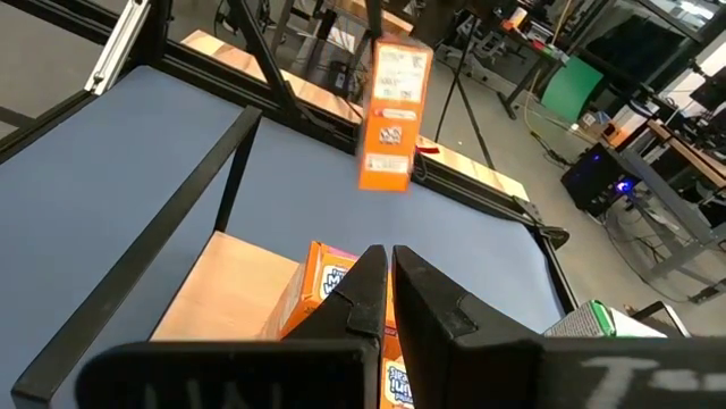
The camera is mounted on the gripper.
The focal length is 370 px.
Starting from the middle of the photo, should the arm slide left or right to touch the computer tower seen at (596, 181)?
right

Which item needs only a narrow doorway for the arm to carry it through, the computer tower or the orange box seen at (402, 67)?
the orange box

